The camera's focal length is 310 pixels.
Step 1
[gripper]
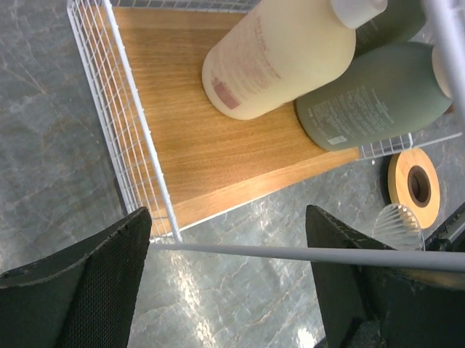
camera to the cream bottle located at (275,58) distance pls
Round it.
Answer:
~9 in
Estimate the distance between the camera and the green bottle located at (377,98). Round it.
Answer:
~11 in
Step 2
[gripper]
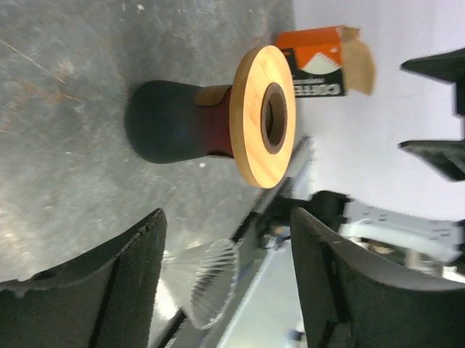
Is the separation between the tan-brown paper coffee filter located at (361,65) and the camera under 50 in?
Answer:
Yes
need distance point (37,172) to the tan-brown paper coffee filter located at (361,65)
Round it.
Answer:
~21 in
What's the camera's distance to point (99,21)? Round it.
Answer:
~11 in
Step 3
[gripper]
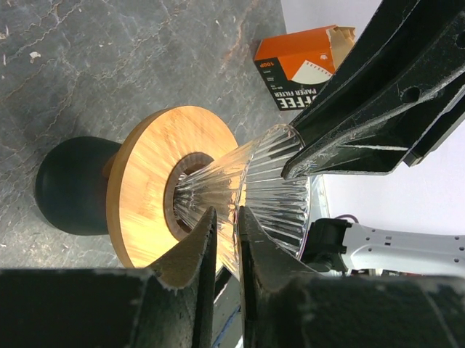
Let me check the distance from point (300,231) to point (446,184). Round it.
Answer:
~25 in
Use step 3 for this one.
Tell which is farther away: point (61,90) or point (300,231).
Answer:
Point (61,90)
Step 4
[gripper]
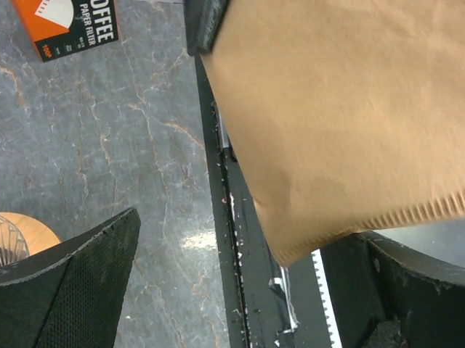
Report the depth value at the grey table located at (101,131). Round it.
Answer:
~19 in
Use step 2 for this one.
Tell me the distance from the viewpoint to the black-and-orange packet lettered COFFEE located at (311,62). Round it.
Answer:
~24 in
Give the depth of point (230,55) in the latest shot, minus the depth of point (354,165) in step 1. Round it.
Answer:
-12 in
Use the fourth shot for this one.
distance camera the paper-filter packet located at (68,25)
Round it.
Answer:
~19 in
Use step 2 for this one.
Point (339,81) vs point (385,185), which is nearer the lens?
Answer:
Point (339,81)
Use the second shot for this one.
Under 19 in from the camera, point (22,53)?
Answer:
Yes
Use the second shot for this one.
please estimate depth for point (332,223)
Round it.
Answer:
~23 in
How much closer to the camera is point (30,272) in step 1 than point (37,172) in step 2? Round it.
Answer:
7 in
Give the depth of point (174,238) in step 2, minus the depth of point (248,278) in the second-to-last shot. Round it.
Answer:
12 in
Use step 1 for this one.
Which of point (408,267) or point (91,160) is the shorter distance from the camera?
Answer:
Point (408,267)
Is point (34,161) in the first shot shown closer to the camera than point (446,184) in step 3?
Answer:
Yes
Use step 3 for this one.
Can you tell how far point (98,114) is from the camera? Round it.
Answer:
~12 in
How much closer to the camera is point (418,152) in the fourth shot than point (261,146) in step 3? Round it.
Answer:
4 in
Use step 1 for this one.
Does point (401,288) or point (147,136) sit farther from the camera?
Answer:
Point (147,136)
